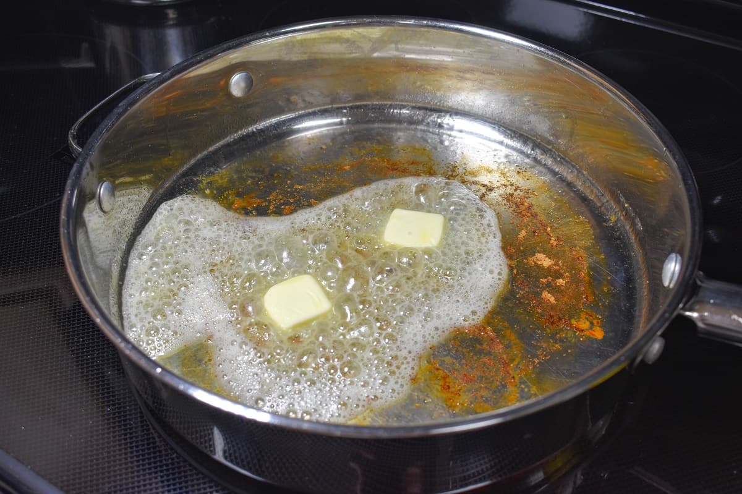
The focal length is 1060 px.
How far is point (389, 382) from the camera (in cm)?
43.8
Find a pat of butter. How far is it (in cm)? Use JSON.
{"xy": [295, 301], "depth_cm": 45.8}
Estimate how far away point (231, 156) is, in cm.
54.3
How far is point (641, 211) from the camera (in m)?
0.504
